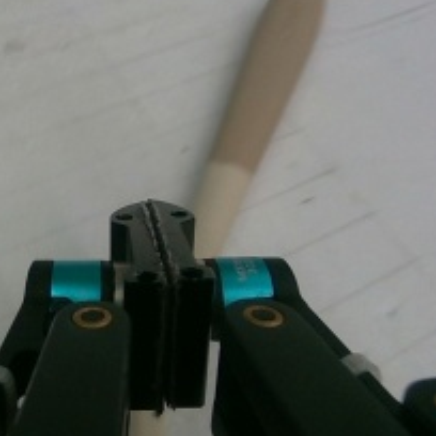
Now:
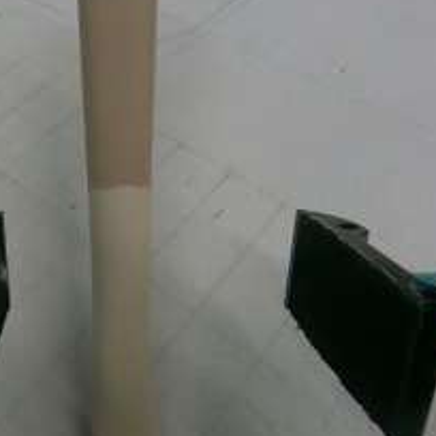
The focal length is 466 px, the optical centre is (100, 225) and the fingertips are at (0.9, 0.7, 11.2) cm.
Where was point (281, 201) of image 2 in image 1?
[370, 210]
